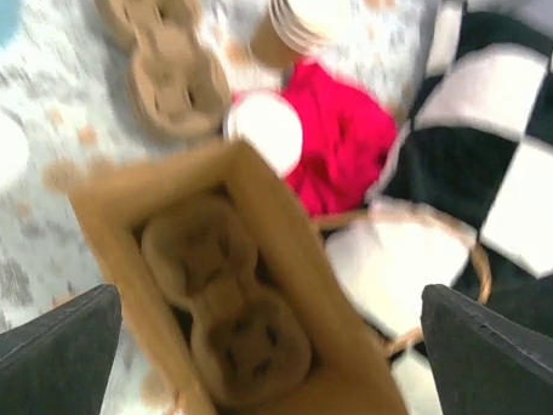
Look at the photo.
pixel 311,377 further than 1000 mm from cam
A: Yes
B: No

B: No

From the camera's viewpoint, is pixel 463,374 closer in than pixel 417,131?
A: Yes
B: No

A: Yes

Estimate the distance between the camera and pixel 342,87.
A: 2253 mm
B: 1262 mm
C: 707 mm
D: 396 mm

C: 707 mm

